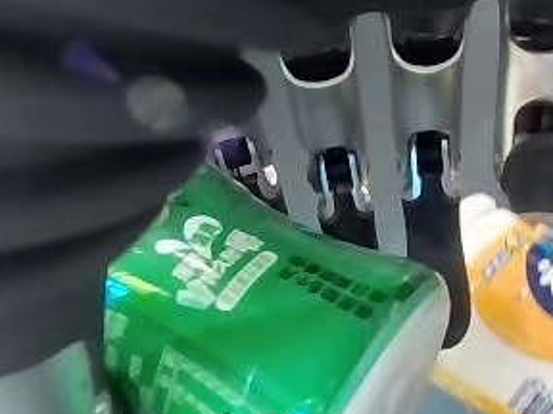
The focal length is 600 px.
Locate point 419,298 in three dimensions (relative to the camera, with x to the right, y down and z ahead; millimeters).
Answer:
(21, 13, 86)

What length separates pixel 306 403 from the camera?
0.080m

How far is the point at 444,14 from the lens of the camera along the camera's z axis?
9.1 cm

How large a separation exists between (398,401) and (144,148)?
2.07 inches

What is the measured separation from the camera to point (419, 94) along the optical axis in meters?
0.115

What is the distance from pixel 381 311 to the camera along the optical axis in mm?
83

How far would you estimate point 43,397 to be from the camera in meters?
0.084

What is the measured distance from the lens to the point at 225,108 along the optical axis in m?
0.068

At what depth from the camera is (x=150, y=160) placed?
69 millimetres

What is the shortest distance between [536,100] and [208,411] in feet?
0.266

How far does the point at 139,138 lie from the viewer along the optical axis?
0.065 meters

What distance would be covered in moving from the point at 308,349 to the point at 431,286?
2.1 cm

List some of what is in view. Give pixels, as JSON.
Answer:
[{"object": "green cup", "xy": [260, 382]}]

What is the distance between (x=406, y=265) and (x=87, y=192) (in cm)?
4.7

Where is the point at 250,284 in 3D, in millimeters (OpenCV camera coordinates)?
(-4, 12, 93)
